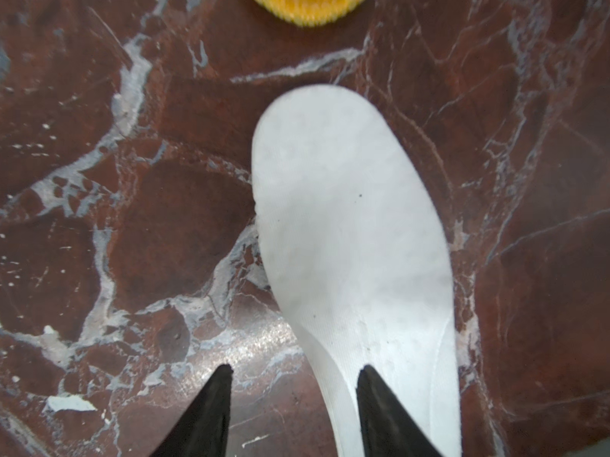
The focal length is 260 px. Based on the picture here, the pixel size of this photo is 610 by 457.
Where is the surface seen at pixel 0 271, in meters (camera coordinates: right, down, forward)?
(-0.157, 0.021, 0.124)

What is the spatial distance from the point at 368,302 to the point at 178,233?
9.5 cm

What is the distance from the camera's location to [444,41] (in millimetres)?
112

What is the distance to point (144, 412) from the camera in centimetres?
13.7

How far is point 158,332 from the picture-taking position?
0.428ft

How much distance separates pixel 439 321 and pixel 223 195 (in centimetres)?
11.5

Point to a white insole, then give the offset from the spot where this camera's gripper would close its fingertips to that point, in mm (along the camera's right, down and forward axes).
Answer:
[350, 237], offset (24, -47, 20)

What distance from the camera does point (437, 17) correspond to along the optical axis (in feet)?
0.363

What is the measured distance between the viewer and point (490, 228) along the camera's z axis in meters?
0.125

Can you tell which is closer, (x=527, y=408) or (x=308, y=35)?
(x=308, y=35)

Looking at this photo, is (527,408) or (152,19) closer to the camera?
(152,19)

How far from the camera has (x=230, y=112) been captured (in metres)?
0.115

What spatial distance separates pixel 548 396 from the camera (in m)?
0.139

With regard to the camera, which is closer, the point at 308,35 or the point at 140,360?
the point at 308,35

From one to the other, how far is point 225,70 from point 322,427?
0.174m

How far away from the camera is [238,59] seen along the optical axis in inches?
4.40

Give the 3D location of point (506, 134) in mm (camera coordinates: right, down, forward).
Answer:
(89, -39, 119)

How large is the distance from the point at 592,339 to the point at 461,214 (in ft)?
0.295
